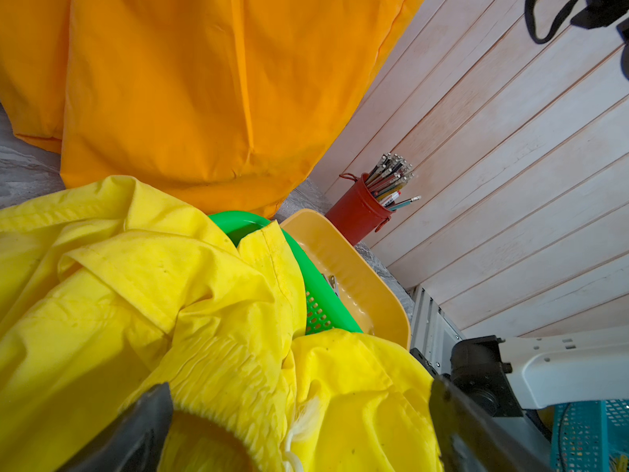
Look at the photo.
> Range to the yellow shorts @ (91, 307), in cm? Return JSON.
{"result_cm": 12.1}
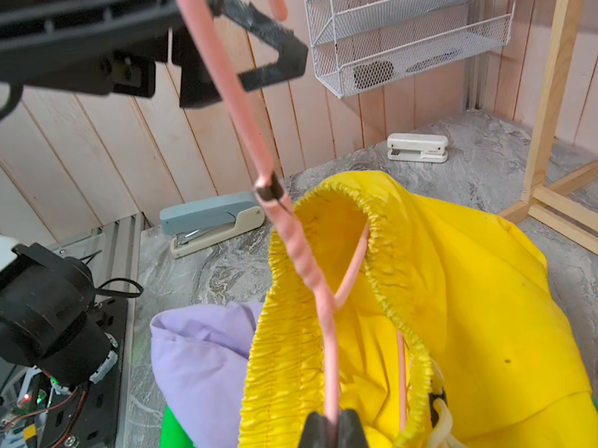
> Range to the spot at (29, 14), in cm? Return JSON.
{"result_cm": 9.9}
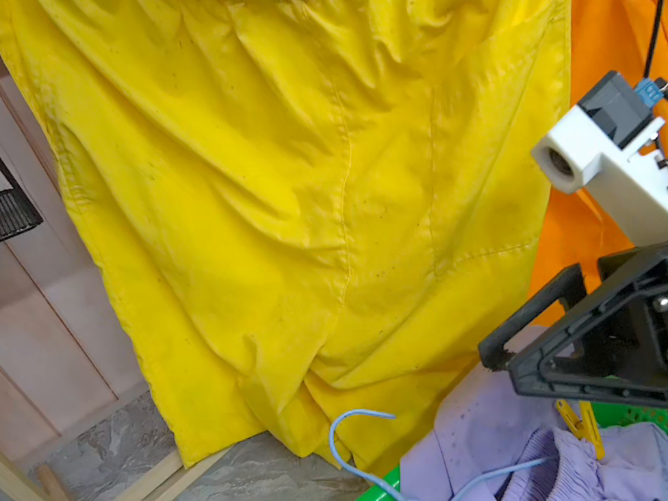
> Range to the yellow clothespin @ (582, 426), in cm? Return JSON.
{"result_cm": 30.8}
